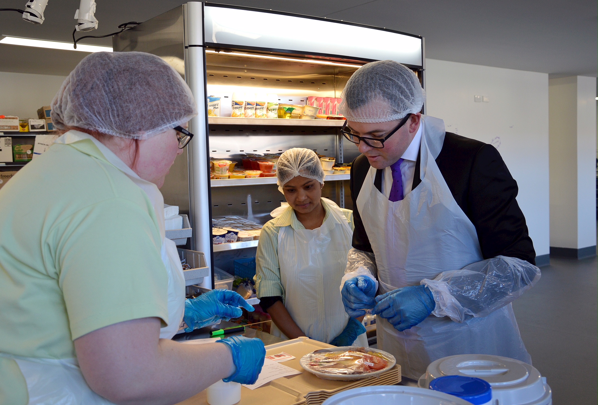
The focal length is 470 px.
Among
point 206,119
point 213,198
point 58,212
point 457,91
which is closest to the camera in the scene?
point 58,212

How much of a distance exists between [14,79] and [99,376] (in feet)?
27.2

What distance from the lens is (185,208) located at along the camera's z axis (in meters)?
2.55

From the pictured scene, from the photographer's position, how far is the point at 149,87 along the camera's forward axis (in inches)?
37.7

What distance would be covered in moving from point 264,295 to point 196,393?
1525mm

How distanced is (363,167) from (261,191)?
156cm

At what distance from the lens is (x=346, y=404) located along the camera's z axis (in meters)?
0.89

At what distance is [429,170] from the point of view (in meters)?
1.72

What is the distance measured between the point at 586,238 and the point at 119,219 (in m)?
9.22

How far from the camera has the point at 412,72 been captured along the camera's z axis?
1765mm

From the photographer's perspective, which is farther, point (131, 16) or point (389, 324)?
point (131, 16)

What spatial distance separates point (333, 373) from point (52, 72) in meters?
7.64

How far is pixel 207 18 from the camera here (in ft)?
7.89

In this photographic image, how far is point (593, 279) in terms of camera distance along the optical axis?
22.3 feet

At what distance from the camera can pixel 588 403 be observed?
3.40 m

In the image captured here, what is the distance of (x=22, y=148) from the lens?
23.5ft

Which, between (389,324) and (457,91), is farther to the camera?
(457,91)

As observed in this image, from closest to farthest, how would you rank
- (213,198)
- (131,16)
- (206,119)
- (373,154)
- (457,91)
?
(373,154) → (206,119) → (213,198) → (131,16) → (457,91)

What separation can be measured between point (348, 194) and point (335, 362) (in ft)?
7.96

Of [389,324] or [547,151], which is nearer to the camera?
[389,324]

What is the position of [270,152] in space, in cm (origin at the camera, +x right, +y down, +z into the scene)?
(-22, -38, 355)

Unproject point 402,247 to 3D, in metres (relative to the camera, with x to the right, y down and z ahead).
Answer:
(0.40, 0.17, 1.82)

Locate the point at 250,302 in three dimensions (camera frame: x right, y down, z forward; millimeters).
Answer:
(-305, 629, 2963)
